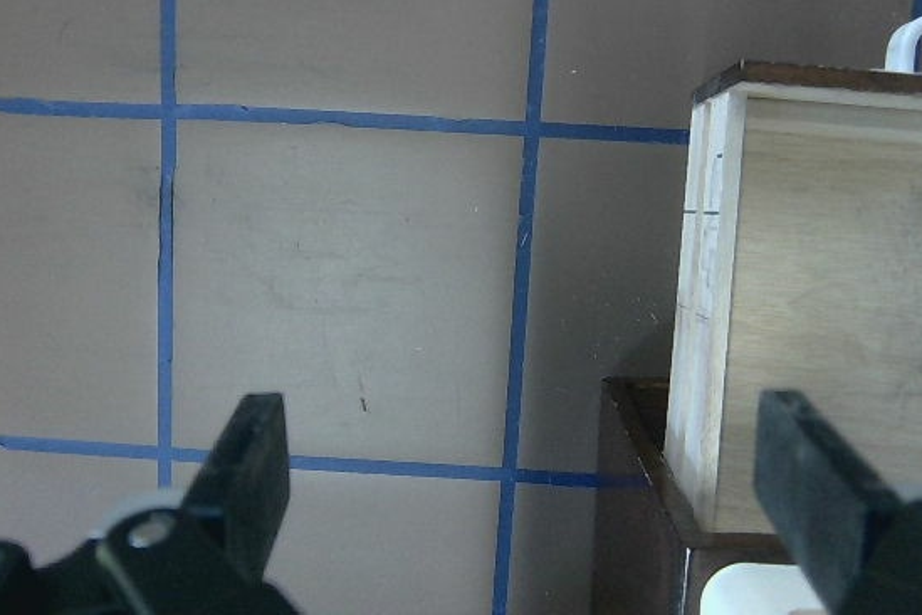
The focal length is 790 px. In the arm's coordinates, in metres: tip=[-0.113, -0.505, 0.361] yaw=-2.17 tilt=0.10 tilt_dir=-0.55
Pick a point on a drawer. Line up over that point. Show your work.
Drawer: pixel (855, 313)
Where the gripper would land: (498, 211)
Offset right in the image ≈ 0.179 m
Offset up in the image ≈ -0.042 m
Image right, in the arm's axes = (cos(yaw), sin(yaw)) = (cos(-2.17), sin(-2.17)) = (-0.564, -0.826)
Image up, in the arm's axes = (-sin(yaw), cos(yaw)) = (0.826, -0.564)
Move = offset right · image right + offset up · image up = 0.179 · (-0.564, -0.826) + (-0.042) · (0.826, -0.564) = (-0.136, -0.124) m
New position = tip + move = (-0.113, -0.505) + (-0.136, -0.124) = (-0.249, -0.629) m
Distance to move = √((-0.136)² + (-0.124)²) = 0.184 m
Lined up before moving (within 0.02 m)? 0.184 ≥ 0.02, so no
